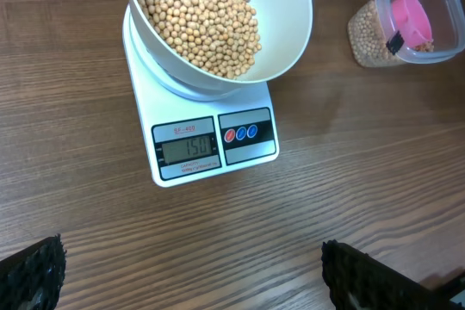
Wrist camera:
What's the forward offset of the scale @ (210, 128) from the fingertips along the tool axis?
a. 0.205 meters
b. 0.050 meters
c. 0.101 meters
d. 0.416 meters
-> a.
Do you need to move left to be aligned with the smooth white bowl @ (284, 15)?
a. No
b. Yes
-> a.
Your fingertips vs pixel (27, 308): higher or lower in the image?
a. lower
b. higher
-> b.
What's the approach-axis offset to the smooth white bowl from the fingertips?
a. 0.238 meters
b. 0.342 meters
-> a.
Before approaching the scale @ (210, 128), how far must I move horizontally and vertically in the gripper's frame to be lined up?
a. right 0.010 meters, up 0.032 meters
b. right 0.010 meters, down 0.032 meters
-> b.
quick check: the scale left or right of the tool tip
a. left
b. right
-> b.
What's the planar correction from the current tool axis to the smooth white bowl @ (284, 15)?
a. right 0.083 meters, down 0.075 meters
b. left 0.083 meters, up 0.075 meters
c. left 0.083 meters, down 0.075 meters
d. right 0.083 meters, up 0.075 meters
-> d.
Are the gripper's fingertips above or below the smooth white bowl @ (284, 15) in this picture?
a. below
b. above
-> a.
